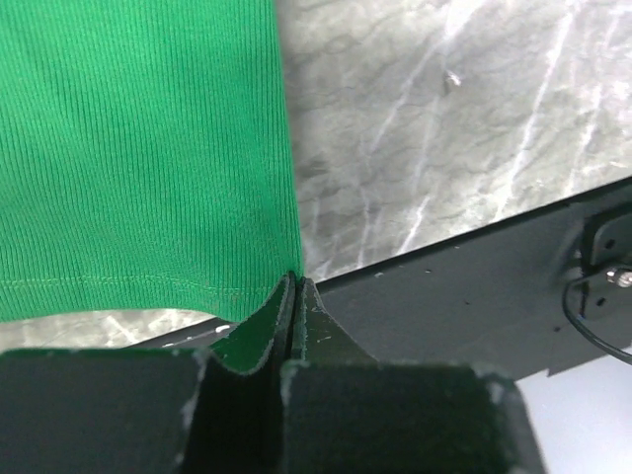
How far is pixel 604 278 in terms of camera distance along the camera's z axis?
21.7 cm

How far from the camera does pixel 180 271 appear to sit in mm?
163

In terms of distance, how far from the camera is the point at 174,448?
0.030m

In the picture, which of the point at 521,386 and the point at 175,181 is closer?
the point at 175,181

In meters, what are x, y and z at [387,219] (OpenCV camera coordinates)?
(0.034, -0.009, 0.179)

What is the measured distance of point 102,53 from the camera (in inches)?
4.96

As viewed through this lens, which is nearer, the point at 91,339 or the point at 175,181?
the point at 175,181

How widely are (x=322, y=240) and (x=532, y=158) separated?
0.109 metres

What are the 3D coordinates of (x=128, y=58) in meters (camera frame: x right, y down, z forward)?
(-0.062, -0.061, 0.128)

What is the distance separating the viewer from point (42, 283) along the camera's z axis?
15.2 centimetres

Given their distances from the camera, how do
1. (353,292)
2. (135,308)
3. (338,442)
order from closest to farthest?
(338,442), (135,308), (353,292)

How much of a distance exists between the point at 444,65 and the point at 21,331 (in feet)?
0.677

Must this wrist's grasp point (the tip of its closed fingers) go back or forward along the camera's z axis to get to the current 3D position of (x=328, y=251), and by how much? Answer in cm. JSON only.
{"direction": "forward", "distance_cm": 2.9}

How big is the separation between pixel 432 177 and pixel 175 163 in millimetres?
110

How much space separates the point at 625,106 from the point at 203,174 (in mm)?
200

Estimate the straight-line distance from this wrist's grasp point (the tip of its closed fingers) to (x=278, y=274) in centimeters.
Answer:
2.3

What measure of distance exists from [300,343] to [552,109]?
0.545ft

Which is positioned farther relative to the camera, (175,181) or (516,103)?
(516,103)

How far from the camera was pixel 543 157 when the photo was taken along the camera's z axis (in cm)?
18.5

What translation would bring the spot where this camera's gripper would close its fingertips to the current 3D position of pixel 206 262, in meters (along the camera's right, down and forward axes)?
(-0.039, -0.008, 0.013)

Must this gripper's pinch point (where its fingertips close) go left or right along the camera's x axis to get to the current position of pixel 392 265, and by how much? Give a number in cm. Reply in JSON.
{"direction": "right", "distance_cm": 4.4}

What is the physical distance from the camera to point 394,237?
7.25 inches

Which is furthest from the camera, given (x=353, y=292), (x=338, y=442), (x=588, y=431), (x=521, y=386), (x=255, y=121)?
(x=588, y=431)

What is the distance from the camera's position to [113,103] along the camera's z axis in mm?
133

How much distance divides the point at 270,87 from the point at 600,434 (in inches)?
14.23

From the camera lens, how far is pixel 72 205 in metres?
0.143

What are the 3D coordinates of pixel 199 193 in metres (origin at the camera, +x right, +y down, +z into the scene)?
(-0.045, -0.018, 0.151)
